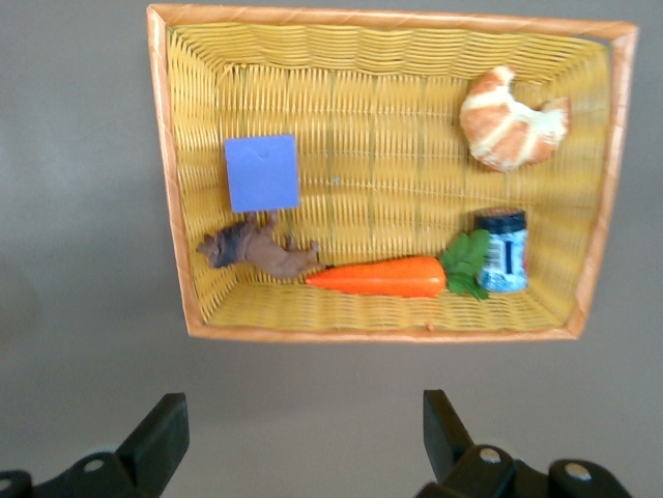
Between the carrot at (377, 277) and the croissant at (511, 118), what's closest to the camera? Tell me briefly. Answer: The croissant.
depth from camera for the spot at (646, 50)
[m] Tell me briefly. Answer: The depth is 0.389 metres.
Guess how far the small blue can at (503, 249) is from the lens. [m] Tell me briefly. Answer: Close to 0.392 metres.
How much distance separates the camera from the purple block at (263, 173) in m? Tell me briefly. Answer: 0.346 metres, roughly.
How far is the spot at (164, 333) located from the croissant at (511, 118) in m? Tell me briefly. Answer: That's roughly 0.419 metres.
